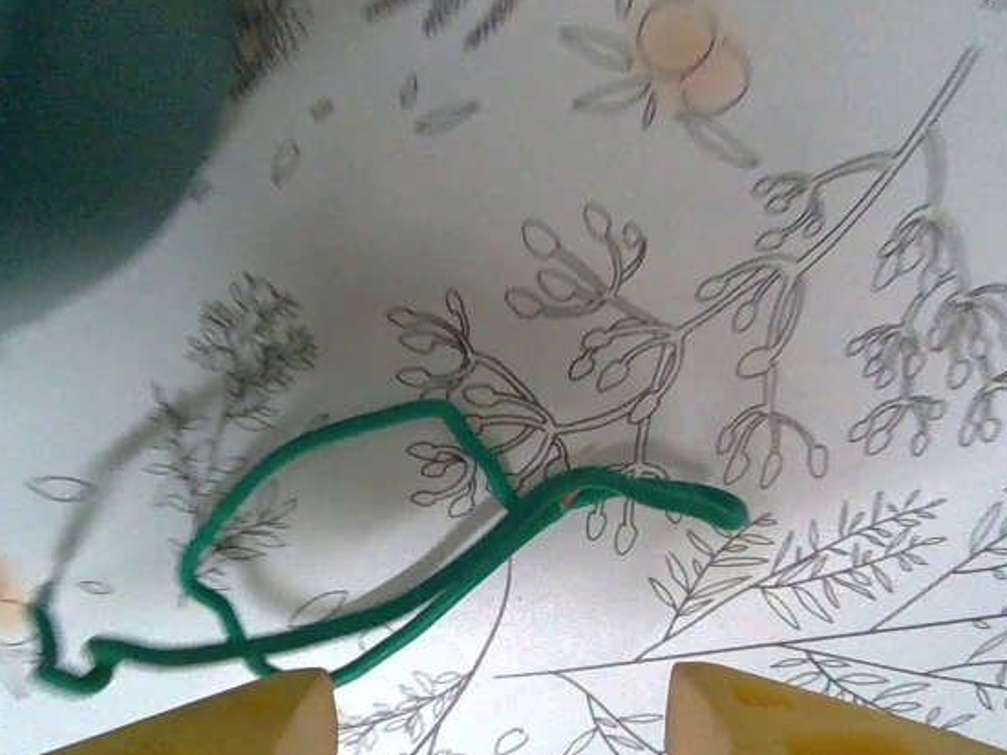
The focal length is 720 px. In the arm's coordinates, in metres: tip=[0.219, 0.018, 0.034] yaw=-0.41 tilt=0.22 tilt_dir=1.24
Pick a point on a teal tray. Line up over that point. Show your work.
Teal tray: pixel (33, 139)
Spot straight below the gripper: (504, 610)
Offset right in the picture ≈ -0.065 m
Offset up in the picture ≈ 0.074 m
Picture right, in the arm's axes = (cos(yaw), sin(yaw)) = (cos(-0.41), sin(-0.41)) = (0.917, -0.399)
Picture up, in the arm's axes = (-sin(yaw), cos(yaw)) = (0.399, 0.917)
Move = offset right × picture right + offset up × picture up = -0.065 × (0.917, -0.399) + 0.074 × (0.399, 0.917) = (-0.030, 0.094) m
Target = tip + move = (0.219, 0.018) + (-0.030, 0.094) = (0.189, 0.112) m
Distance to move = √((-0.030)² + 0.094²) = 0.099 m
Lined up before moving (within 0.02 m)? 0.099 ≥ 0.02, so no
